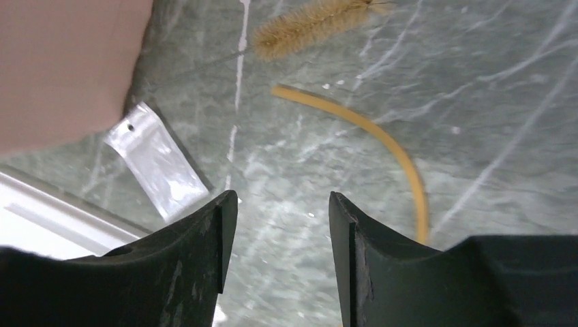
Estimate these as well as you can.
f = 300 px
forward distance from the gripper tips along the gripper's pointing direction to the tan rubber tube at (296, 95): 0.098 m
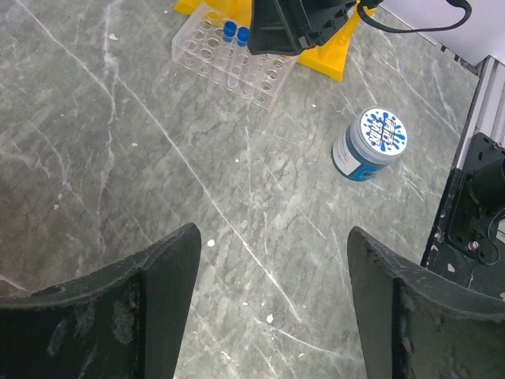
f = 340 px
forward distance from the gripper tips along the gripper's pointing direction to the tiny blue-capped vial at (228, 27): 0.259 m
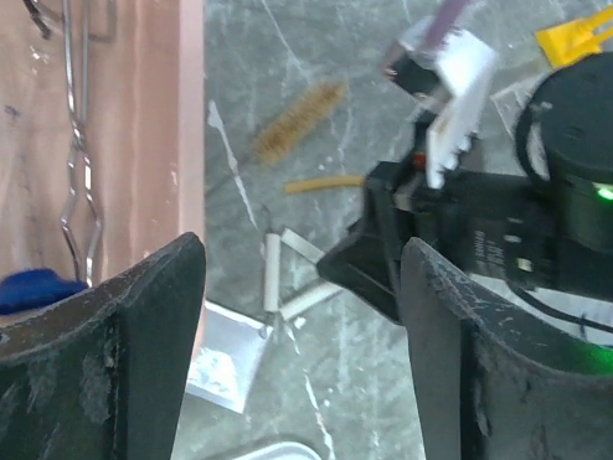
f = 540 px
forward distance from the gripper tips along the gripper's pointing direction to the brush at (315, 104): 0.247 m
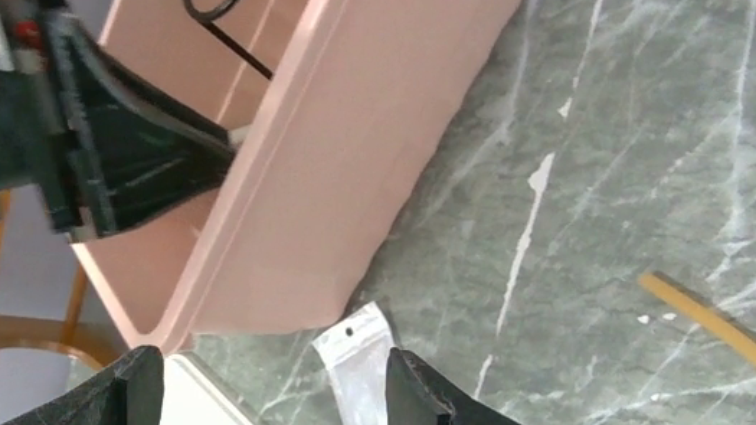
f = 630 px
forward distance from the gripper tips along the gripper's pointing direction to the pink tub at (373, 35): 0.192 m
